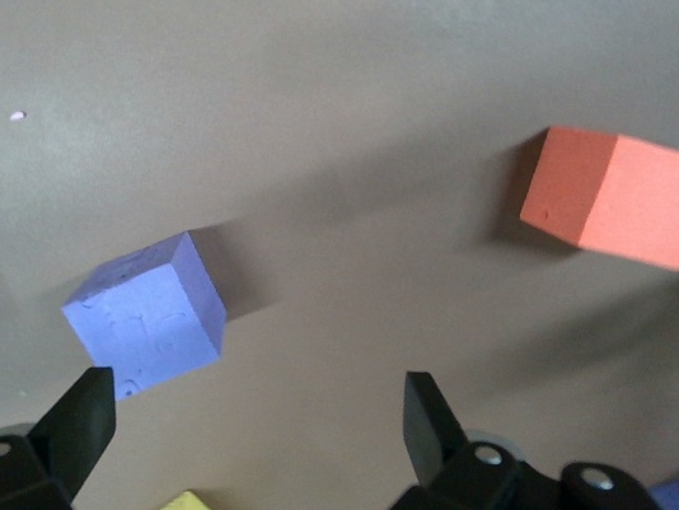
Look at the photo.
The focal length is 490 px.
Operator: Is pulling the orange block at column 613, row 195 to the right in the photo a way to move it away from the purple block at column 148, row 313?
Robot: Yes
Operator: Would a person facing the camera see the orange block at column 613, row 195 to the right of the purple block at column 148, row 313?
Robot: No
